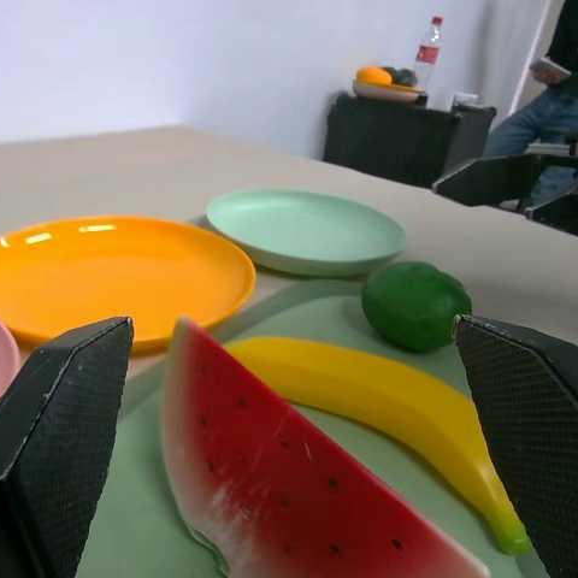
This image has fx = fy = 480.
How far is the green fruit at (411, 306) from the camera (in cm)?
30.3
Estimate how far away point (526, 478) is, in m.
0.076
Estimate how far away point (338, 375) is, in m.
0.241
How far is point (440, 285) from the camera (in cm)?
29.0
